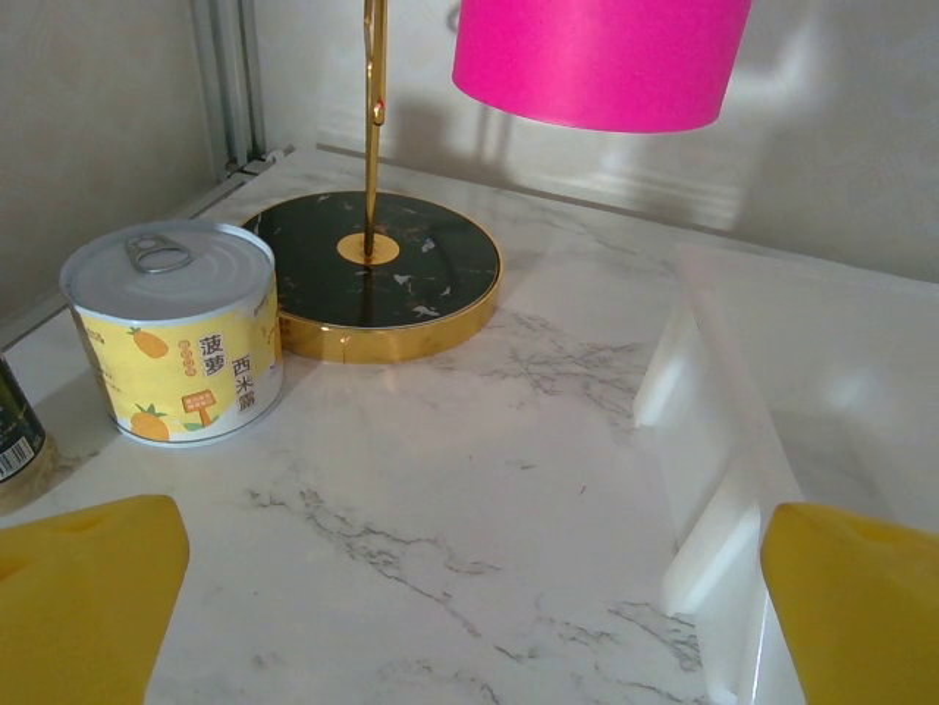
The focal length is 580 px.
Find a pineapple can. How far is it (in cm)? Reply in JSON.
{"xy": [176, 331], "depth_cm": 19.9}
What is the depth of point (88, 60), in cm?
34.5
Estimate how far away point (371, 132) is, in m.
0.264
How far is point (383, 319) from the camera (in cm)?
28.1
